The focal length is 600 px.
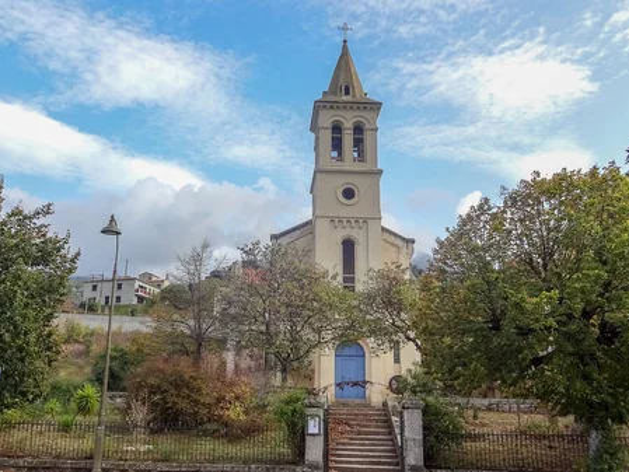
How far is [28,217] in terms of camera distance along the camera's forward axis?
15.3 m

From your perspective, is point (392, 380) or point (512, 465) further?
point (392, 380)

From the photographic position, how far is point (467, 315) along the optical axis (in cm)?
1481

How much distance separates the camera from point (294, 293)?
77.6 ft

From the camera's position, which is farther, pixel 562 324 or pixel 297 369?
pixel 297 369

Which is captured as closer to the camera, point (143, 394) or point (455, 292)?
point (455, 292)

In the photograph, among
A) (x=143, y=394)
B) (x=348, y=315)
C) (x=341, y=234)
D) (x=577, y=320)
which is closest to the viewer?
(x=577, y=320)

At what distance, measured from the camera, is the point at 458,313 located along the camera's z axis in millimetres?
14985

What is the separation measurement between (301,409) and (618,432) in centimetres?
860

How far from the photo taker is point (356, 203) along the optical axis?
3003cm

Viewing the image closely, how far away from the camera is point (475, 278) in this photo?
1449cm

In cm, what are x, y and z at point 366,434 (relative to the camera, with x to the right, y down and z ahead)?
(151, 581, 1761)

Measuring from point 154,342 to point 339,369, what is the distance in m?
9.44

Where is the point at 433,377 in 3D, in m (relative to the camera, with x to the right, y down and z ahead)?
(3.30, 3.93, 16.85)

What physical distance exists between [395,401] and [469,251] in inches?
388

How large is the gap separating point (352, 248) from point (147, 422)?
47.2 feet

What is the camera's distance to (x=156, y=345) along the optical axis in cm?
2941

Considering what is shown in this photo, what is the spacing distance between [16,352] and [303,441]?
742 cm

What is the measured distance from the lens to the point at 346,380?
27.3 metres

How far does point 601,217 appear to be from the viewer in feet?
47.5

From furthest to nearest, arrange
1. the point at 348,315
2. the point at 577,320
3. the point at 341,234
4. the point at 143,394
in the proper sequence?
the point at 341,234 → the point at 348,315 → the point at 143,394 → the point at 577,320

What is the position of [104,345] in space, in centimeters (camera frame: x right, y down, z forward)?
(-1289, 670, 3623)

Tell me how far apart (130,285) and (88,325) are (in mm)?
38560
